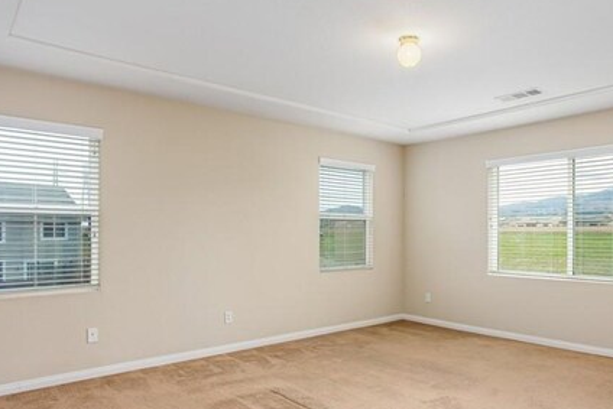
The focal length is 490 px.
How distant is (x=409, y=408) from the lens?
3308 millimetres

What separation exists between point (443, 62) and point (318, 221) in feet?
8.83

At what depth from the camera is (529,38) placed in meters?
3.17

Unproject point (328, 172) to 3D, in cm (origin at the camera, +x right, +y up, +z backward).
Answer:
(29, 38, -607)

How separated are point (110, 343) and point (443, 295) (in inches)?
155

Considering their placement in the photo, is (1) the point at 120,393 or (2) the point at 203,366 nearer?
(1) the point at 120,393

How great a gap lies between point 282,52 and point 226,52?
0.40 m

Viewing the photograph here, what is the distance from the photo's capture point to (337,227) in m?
6.13

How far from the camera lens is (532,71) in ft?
12.4

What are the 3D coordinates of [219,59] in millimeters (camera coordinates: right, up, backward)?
(-631, 1062, -3787)

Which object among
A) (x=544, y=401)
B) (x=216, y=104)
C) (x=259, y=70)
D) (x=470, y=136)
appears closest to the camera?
(x=544, y=401)

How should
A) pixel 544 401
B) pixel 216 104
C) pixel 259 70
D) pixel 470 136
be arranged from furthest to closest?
pixel 470 136
pixel 216 104
pixel 259 70
pixel 544 401

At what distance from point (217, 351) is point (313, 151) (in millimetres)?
2522

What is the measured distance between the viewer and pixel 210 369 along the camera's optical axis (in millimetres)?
4407

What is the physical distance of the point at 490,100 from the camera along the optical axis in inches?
181

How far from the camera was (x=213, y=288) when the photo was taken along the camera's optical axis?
498 cm

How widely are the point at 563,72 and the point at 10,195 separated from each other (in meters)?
4.42

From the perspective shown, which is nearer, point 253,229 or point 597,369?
point 597,369

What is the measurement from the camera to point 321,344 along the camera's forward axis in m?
5.27

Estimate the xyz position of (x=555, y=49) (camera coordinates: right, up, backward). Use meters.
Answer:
(1.75, 1.08, -3.34)

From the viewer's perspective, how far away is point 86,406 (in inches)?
138

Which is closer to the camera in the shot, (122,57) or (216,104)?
(122,57)

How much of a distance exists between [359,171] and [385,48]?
2995mm
